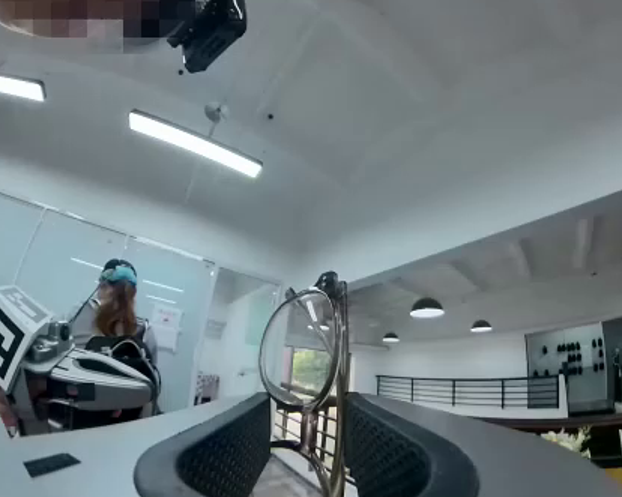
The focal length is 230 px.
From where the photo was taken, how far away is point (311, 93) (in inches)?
92.44

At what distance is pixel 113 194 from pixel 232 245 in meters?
1.74

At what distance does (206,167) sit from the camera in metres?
3.10

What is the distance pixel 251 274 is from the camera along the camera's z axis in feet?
10.24

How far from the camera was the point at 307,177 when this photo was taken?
3346 millimetres

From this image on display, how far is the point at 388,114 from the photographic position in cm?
245.6

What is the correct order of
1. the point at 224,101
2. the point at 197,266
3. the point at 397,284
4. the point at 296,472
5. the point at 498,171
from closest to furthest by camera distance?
the point at 498,171 < the point at 296,472 < the point at 224,101 < the point at 197,266 < the point at 397,284

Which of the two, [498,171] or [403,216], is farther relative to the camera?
[403,216]

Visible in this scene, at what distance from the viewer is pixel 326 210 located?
3461 mm

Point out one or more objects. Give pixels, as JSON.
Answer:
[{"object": "folded wire-rimmed glasses", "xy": [301, 346]}]

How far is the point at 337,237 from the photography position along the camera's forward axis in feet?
9.81

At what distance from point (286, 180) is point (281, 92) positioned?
128.9 cm

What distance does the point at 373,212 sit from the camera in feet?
8.48

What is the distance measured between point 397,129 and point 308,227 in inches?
76.80

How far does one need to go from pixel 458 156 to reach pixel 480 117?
47.4 cm

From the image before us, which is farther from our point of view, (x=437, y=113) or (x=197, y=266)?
(x=197, y=266)

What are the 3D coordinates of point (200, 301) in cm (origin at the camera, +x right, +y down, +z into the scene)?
(-138.0, 62.8, 261.9)

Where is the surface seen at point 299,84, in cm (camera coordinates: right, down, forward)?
(-12.5, -179.7, 227.0)
